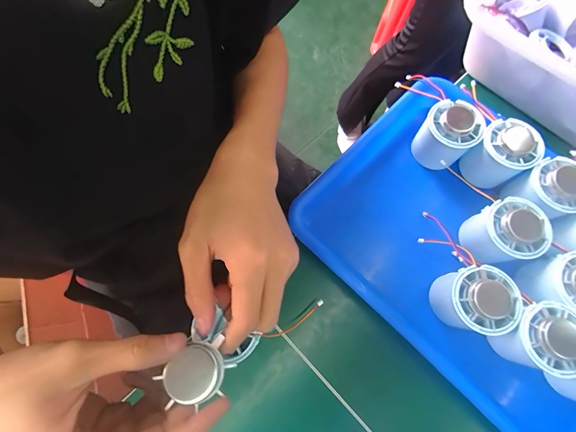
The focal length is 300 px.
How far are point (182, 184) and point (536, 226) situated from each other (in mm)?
331

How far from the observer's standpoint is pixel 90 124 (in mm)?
275

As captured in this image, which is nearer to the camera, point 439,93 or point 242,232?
point 242,232

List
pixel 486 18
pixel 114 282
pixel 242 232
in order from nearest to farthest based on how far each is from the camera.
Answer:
pixel 242 232
pixel 486 18
pixel 114 282

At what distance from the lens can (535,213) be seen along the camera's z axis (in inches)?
10.27

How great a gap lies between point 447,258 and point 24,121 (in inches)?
15.96

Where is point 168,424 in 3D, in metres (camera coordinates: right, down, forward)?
(-0.067, 0.117, 0.167)

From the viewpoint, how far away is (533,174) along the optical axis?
27.6cm

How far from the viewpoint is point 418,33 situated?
0.65 m

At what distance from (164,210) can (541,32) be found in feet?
1.42

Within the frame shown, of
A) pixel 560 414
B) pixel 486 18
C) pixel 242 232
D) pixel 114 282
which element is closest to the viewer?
pixel 242 232

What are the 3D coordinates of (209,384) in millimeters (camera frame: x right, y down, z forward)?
(-44, 95, 168)

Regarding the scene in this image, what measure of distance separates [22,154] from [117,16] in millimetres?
164

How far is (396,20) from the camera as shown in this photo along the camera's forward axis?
3.582 feet

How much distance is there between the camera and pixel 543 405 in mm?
258

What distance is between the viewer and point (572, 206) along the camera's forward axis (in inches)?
10.36

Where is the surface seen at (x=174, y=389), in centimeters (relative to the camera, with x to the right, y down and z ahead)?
(-6.3, 9.7, 16.6)

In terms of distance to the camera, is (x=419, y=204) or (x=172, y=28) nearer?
(x=172, y=28)

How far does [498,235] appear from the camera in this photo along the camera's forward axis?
0.26m

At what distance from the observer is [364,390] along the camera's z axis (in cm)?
27.9

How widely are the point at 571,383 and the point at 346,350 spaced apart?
0.19 meters

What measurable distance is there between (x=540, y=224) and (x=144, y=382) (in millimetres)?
333
